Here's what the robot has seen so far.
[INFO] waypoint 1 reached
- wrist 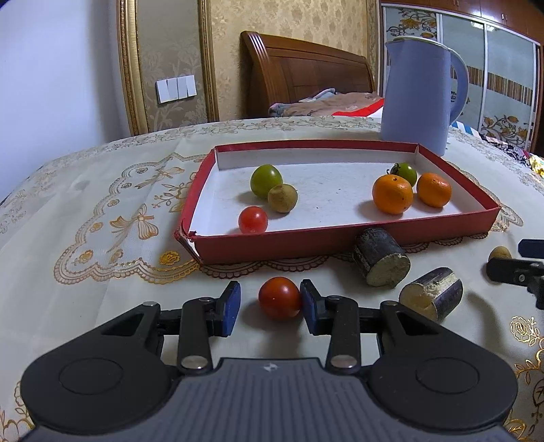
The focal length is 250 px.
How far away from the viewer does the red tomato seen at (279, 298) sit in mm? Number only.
133
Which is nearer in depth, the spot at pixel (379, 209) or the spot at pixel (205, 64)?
spot at pixel (379, 209)
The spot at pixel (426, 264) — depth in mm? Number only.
182
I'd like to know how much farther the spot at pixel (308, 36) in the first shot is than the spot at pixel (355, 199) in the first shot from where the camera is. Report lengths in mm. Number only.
1101
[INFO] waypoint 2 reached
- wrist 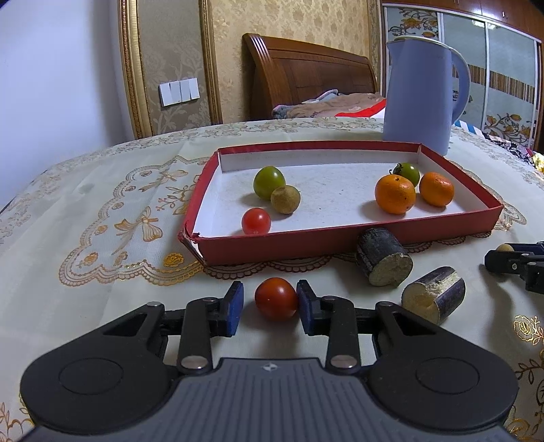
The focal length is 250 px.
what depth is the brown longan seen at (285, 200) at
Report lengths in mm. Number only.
235
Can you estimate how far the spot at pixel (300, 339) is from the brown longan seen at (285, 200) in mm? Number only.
131
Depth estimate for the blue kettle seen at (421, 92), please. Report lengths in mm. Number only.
354
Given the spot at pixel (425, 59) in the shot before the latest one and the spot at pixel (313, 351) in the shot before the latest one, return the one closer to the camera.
spot at pixel (313, 351) in the shot before the latest one
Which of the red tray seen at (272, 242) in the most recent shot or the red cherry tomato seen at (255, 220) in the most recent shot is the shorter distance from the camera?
red tray
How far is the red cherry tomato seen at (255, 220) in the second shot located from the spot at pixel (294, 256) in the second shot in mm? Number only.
43
